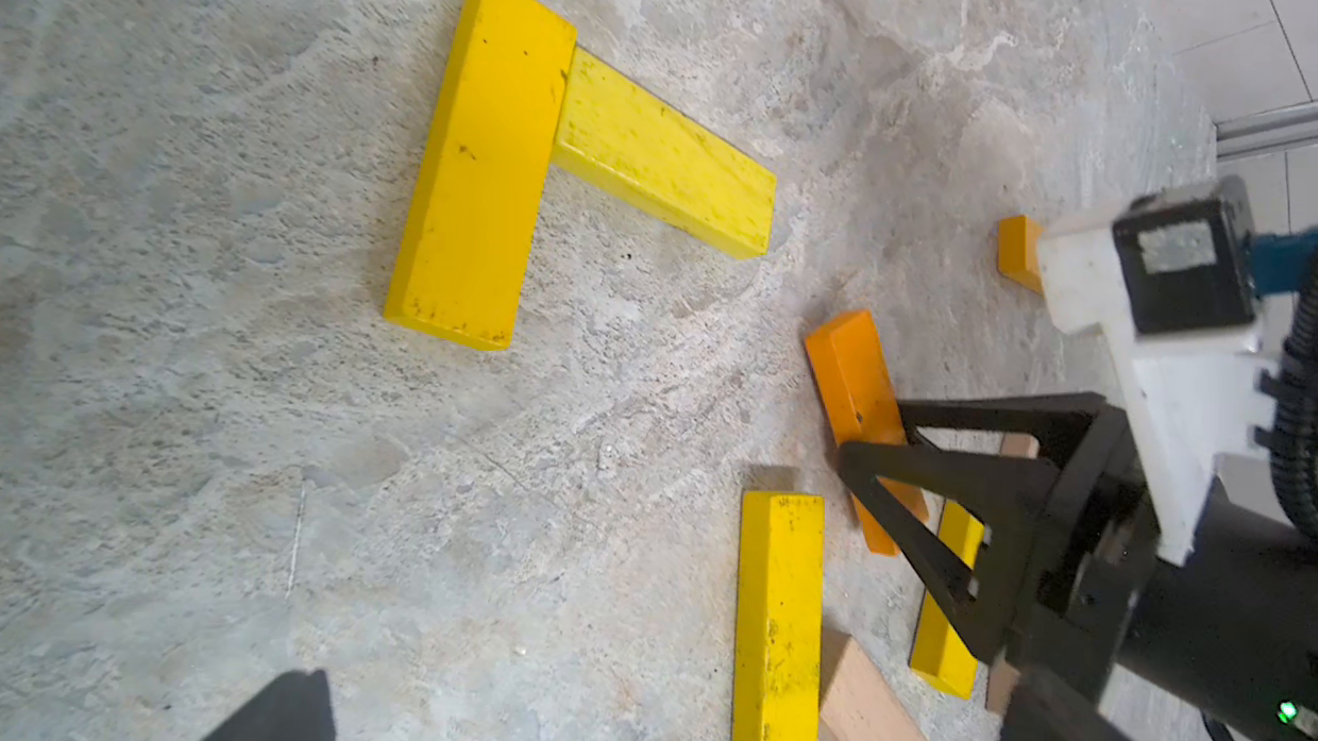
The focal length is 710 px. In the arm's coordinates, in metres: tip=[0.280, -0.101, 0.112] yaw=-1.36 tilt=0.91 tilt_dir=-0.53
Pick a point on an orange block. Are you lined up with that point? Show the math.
Orange block: pixel (854, 369)
Where the gripper would land, going straight down: (390, 570)
Gap right in the picture ≈ 0.167 m
Gap up in the picture ≈ 0.048 m
Picture right, in the arm's axes = (cos(yaw), sin(yaw)) = (cos(-1.36), sin(-1.36)) = (0.209, -0.978)
Picture up, in the arm's axes = (-sin(yaw), cos(yaw)) = (0.978, 0.209)
Move = gap right × picture right + gap up × picture up = 0.167 × (0.209, -0.978) + 0.048 × (0.978, 0.209) = (0.082, -0.153) m
Goal = tip + move = (0.280, -0.101) + (0.082, -0.153) = (0.362, -0.254) m
Distance to move = √(0.082² + (-0.153)²) = 0.174 m
Lined up (within 0.02 m)? 0.174 ≥ 0.02, so no
